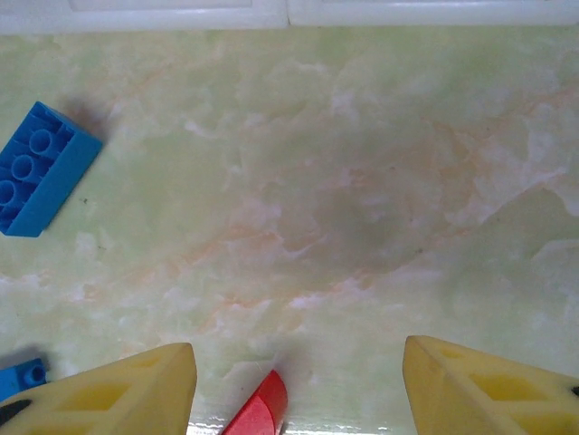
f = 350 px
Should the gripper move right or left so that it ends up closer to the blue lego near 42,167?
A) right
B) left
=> B)
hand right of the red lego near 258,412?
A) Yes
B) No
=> A)
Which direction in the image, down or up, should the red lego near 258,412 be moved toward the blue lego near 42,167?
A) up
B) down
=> A)
